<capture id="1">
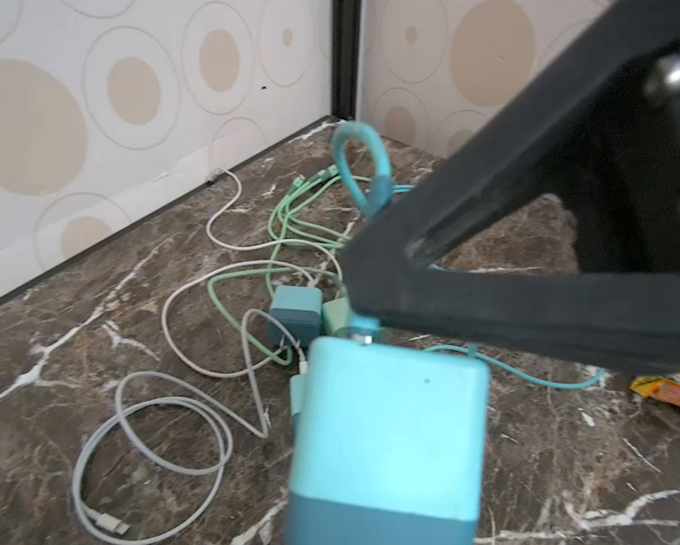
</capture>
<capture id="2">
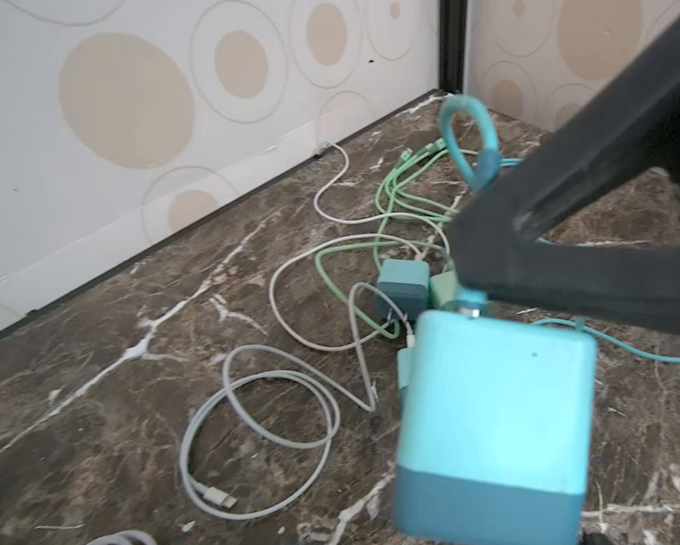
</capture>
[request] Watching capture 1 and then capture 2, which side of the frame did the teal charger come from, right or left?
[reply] left
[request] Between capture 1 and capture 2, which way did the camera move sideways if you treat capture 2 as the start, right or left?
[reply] right
